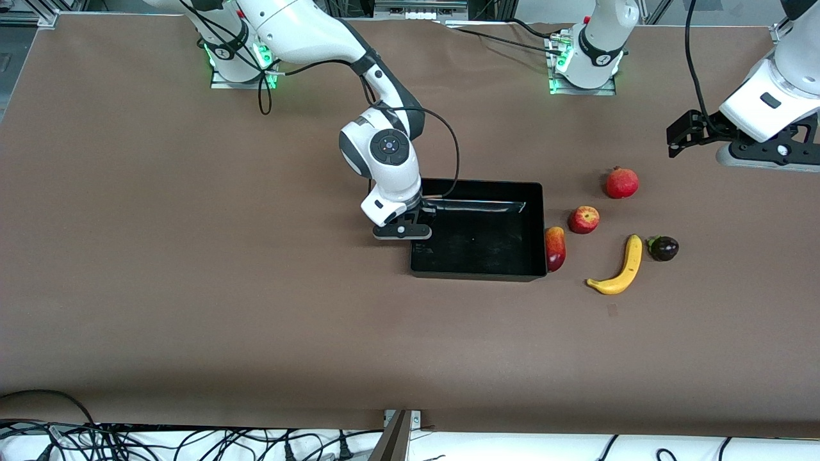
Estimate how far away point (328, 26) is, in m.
0.70
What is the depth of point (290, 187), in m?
1.16
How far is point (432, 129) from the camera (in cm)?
121.3
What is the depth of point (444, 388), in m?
0.98
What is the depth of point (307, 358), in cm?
100.6
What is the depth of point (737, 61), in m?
1.28
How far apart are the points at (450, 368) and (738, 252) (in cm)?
81.8
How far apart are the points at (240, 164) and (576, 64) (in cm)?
100.6
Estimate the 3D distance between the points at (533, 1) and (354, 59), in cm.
191.1
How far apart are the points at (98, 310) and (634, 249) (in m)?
1.35
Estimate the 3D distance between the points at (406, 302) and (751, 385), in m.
0.84
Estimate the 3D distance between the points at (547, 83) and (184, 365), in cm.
124.9
